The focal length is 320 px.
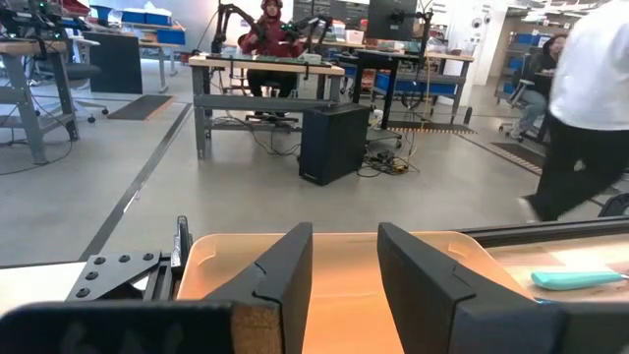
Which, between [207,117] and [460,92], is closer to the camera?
[207,117]

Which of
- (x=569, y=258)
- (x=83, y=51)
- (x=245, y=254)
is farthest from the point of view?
(x=83, y=51)

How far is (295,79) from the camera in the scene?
2697 millimetres

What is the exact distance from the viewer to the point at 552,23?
484.7 cm

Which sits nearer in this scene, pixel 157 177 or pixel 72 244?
pixel 72 244

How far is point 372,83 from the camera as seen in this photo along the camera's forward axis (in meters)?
3.63

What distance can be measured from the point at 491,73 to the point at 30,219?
6361 mm

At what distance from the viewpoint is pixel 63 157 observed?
2.46m

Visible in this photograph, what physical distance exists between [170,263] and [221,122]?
2663 millimetres

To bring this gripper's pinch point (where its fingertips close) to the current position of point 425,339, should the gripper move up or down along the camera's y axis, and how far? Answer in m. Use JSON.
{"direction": "down", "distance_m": 0.017}

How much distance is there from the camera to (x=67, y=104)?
8.919 ft

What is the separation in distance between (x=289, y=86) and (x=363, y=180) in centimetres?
101.2

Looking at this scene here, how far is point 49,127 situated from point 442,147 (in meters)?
3.71

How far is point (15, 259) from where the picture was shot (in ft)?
4.71

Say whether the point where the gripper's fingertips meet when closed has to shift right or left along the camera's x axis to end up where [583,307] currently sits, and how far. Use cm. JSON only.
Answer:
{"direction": "right", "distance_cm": 2.0}

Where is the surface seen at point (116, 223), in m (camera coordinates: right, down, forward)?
(-1.115, 0.244, 1.753)

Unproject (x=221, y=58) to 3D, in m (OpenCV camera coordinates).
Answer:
(-0.650, -0.823, 2.152)

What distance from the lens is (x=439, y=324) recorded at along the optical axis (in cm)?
6.4

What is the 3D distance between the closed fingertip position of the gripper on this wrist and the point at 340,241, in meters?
0.18

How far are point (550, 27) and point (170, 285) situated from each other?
6444mm

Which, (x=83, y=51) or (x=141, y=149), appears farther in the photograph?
(x=83, y=51)

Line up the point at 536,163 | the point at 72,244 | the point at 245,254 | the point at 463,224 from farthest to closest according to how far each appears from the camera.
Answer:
1. the point at 536,163
2. the point at 463,224
3. the point at 72,244
4. the point at 245,254

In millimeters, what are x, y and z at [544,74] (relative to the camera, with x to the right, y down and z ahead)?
(2759, -1279, 3817)

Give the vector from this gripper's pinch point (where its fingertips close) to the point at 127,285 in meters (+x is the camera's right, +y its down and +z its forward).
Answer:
(-0.166, 0.068, 0.149)

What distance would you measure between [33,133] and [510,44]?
640.5 centimetres

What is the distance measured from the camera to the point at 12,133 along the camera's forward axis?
2.60 m

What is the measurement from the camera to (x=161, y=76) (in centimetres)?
472.6
